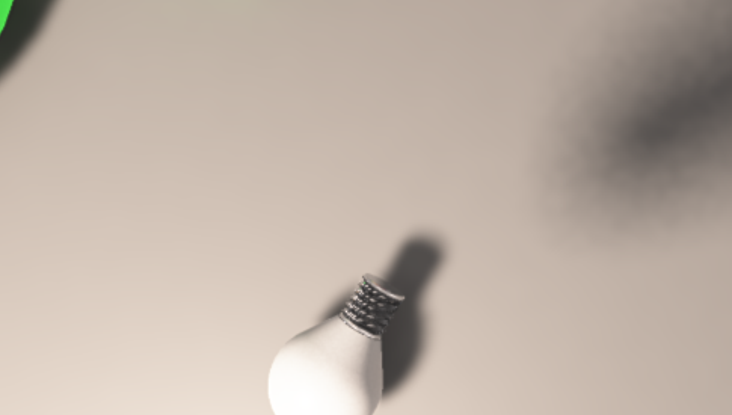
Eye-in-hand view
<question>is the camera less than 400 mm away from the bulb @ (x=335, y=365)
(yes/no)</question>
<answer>Yes</answer>
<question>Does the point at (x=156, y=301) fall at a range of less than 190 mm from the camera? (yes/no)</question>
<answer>No</answer>
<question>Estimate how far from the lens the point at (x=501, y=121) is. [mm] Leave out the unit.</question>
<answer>241</answer>
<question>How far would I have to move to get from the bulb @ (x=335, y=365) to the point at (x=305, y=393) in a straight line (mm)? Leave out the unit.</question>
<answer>10</answer>
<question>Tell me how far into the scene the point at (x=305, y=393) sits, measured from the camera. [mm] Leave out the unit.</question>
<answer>218</answer>
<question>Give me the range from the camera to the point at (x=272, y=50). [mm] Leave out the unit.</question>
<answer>259</answer>
